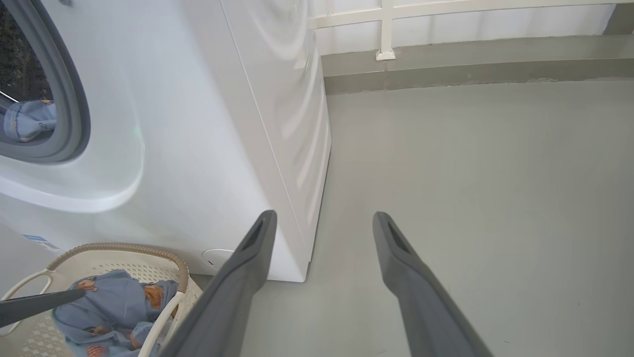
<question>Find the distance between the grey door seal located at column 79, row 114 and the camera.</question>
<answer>0.232 m.</answer>
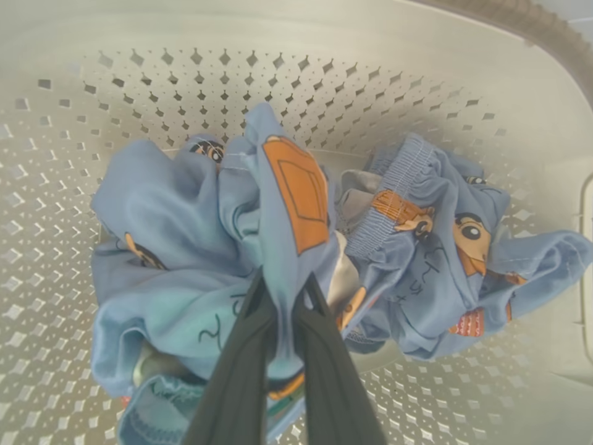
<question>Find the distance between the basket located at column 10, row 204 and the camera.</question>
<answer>0.114 m.</answer>
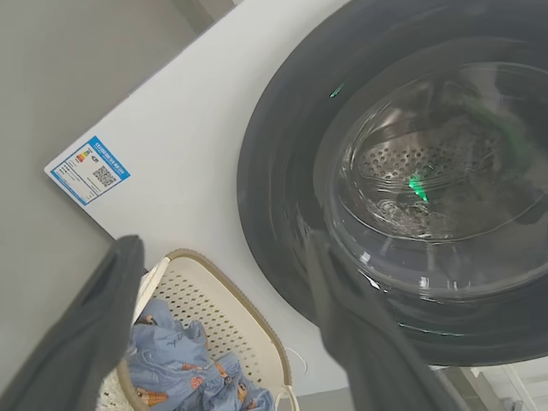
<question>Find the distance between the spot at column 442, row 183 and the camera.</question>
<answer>0.507 m.</answer>
